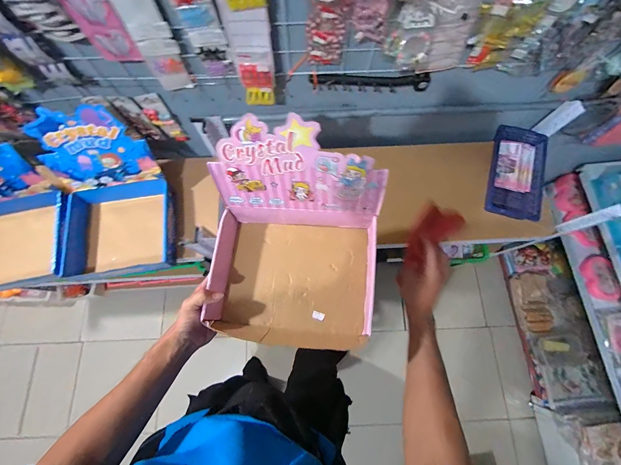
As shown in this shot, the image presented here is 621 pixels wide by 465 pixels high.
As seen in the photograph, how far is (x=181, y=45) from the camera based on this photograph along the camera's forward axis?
1.687 ft

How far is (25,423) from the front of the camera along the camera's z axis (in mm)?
1242

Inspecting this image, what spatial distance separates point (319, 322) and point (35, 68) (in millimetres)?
695

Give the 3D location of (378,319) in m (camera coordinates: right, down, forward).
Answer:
(0.333, 0.426, 1.379)

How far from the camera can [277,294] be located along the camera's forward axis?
20.54 inches

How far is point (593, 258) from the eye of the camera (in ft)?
3.252

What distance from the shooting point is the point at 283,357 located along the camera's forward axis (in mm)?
1281

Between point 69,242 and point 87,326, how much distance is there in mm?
853

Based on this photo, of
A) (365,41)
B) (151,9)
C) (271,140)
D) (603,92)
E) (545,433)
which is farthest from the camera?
(545,433)

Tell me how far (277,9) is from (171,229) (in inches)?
20.64

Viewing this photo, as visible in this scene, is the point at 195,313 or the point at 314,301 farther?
the point at 314,301

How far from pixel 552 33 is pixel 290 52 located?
1.542 feet

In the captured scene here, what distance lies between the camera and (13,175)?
2.093 feet

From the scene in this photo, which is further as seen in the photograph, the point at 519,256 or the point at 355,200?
the point at 519,256

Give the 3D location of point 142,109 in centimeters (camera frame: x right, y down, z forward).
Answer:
(-38.3, -28.0, 64.2)

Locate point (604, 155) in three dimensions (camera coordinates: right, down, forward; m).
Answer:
(0.975, -0.257, 0.939)

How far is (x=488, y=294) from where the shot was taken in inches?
52.84

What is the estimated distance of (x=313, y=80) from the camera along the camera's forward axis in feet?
1.947

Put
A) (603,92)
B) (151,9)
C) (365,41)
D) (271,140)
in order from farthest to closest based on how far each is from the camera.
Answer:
1. (603,92)
2. (365,41)
3. (151,9)
4. (271,140)

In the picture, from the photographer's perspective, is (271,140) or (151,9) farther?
(151,9)

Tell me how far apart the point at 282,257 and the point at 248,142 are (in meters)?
0.226

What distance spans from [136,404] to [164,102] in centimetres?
60.1

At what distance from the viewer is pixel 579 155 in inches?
38.05
